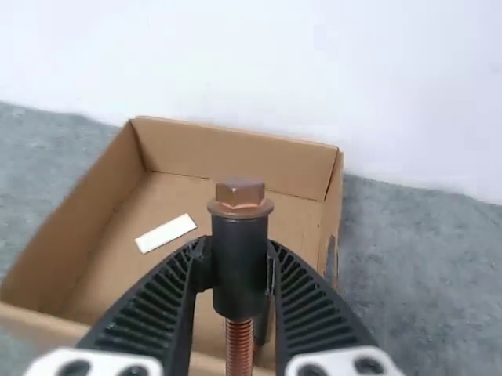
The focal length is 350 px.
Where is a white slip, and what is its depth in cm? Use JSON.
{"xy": [165, 232], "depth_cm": 30.8}
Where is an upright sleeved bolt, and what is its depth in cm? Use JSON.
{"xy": [239, 227], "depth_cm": 10.8}
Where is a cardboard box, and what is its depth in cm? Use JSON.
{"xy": [236, 153], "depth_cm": 31.5}
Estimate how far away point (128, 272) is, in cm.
28.2
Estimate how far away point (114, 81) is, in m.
0.379
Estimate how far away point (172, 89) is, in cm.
37.1
